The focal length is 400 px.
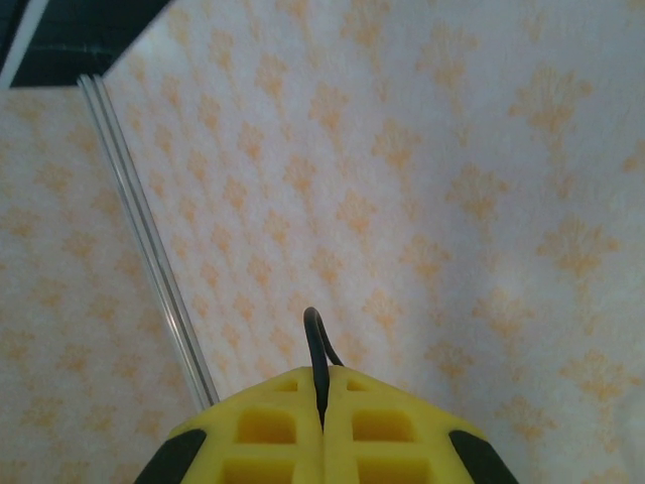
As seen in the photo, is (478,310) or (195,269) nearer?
(478,310)

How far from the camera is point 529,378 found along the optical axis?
0.388 meters

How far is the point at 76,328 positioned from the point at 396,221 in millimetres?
605

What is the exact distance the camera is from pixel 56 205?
684 millimetres

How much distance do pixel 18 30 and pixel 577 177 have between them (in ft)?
10.475

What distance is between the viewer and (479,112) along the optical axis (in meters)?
0.343

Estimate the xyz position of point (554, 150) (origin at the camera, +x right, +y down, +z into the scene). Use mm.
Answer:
(184, -71, 316)

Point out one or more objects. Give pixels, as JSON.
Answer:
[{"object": "black cable", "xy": [314, 328]}]

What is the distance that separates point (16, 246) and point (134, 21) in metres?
3.472

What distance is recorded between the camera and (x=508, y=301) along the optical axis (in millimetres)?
378

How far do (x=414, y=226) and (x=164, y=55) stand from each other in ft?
1.529

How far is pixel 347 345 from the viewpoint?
0.542 metres

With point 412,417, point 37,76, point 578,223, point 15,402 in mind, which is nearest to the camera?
point 412,417

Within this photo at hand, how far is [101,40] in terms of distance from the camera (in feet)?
11.105

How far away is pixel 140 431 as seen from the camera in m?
0.750

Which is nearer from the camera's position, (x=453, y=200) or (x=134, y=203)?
(x=453, y=200)

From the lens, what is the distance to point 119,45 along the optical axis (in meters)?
3.422

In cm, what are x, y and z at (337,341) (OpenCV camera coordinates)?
(1.5, 14.4, 55.3)
